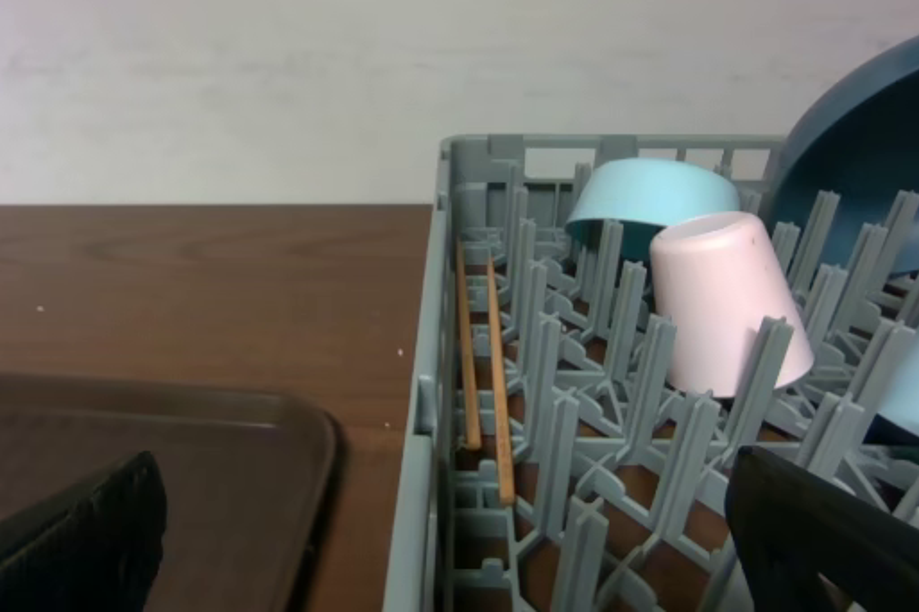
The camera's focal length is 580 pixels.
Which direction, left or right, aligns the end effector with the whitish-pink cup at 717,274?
My answer: right.
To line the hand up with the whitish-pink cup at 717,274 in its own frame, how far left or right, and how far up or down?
The gripper should go 5.6 inches to the right and 1.8 inches down.
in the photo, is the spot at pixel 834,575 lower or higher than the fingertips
The spot at pixel 834,575 is lower in the photo.
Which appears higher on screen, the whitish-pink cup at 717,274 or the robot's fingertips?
The whitish-pink cup at 717,274 is higher in the picture.
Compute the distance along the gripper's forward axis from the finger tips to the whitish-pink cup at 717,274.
About 7.8 inches.
